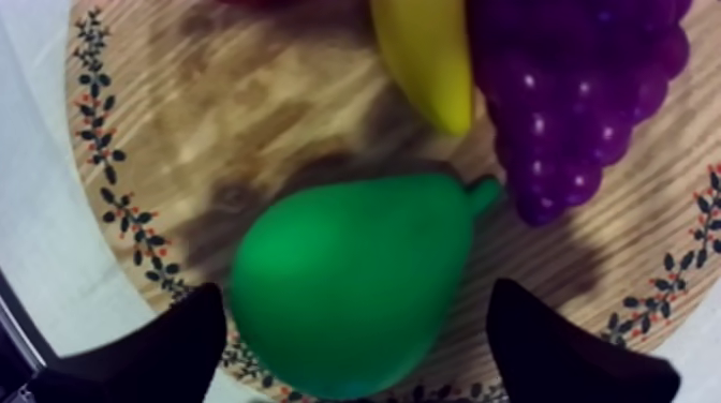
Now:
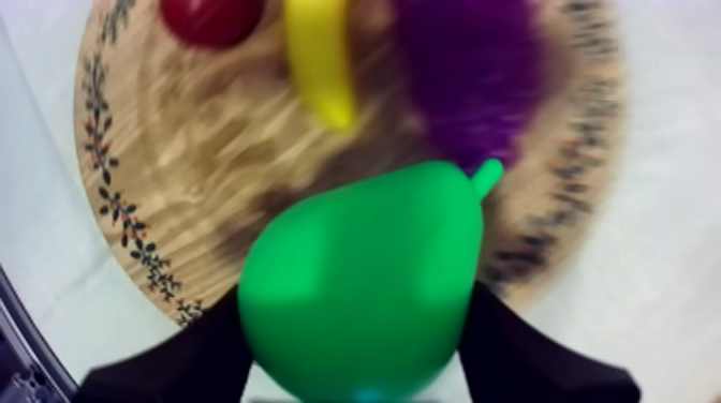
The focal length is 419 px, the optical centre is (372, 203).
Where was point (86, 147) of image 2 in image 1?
[82, 134]
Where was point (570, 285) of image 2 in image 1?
[677, 325]
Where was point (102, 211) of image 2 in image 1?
[107, 218]
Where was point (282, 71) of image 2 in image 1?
[362, 36]
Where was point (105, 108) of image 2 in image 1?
[106, 83]
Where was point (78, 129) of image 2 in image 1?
[72, 110]
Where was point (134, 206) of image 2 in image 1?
[149, 215]
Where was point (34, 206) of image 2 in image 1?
[28, 201]
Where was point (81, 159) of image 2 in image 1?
[76, 149]
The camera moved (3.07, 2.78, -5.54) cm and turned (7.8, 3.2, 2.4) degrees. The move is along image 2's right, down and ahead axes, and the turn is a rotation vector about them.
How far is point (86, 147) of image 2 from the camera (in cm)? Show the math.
In image 1: (82, 134)
Lens distortion: too large to triangulate
Estimated depth ≈ 19.8 cm
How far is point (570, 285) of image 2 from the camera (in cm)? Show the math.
In image 1: (677, 325)
Lens distortion: too large to triangulate
Estimated depth ≈ 20.7 cm
